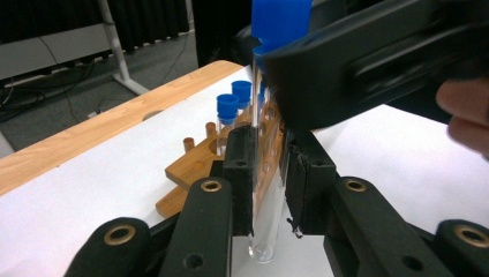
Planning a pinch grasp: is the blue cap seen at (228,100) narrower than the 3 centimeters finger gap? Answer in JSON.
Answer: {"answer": true}
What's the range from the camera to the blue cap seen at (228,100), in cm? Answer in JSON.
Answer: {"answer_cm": 18.4}
